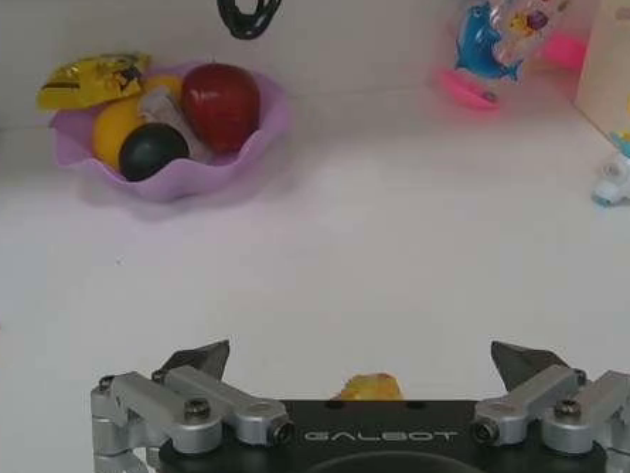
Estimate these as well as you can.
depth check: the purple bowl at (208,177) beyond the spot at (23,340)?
yep

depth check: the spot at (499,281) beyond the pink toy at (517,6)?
nope

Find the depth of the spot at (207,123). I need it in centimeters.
approx. 51.4 cm

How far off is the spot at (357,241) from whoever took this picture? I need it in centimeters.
approx. 45.3 cm

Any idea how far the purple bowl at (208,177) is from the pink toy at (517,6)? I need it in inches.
approx. 13.1 in

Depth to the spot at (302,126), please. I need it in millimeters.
approx. 592 mm

